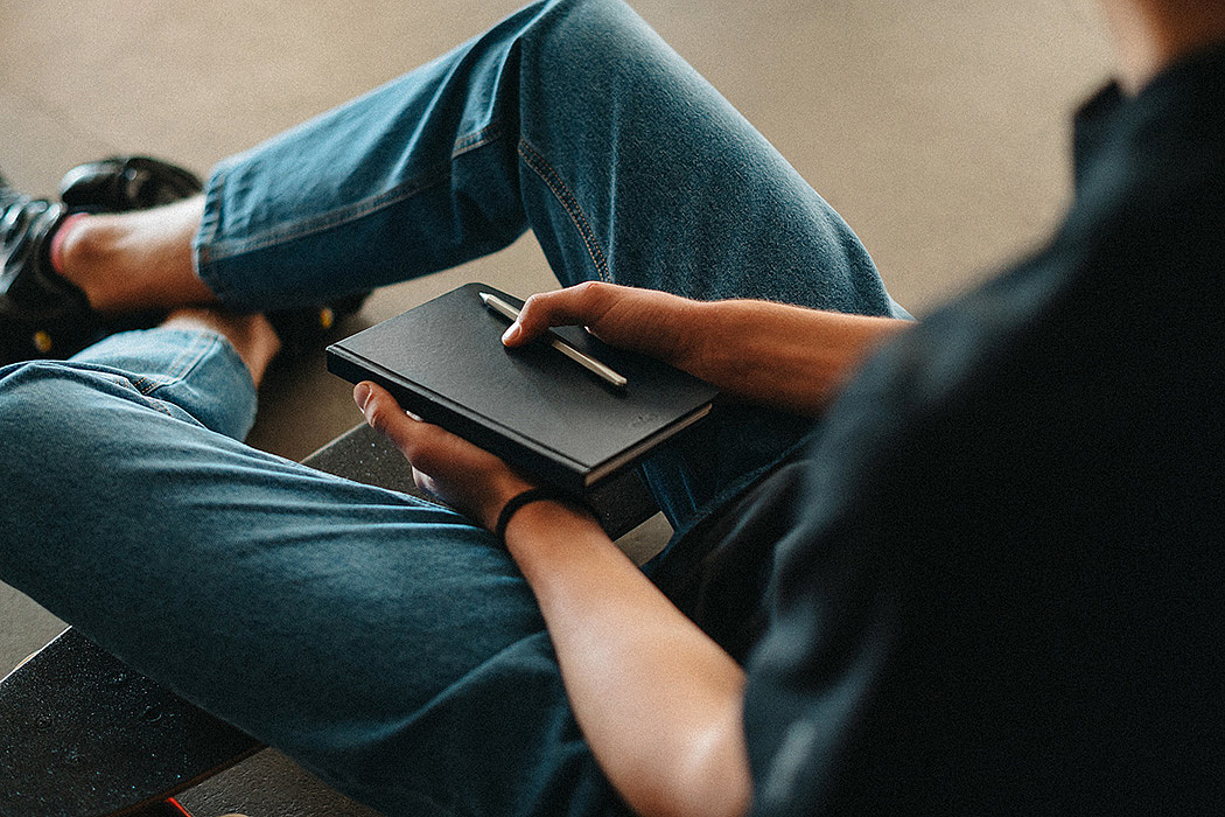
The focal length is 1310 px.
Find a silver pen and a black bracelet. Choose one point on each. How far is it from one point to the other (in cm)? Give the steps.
Silver pen: pixel (559, 343), depth ≈ 79.9 cm
Black bracelet: pixel (531, 498), depth ≈ 76.4 cm
Offset in the image plane ≈ 9.4 cm
Depth offset = 79.9 − 76.4 = 3.5 cm
Total distance = √(offset in the image plane² + depth offset²) = √(9.4² + 3.5²) = 10.0 cm
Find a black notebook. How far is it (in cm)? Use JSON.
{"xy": [522, 390], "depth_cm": 77.6}
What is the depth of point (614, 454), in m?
0.723
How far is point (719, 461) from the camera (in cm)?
81.4
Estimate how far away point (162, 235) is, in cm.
114.8
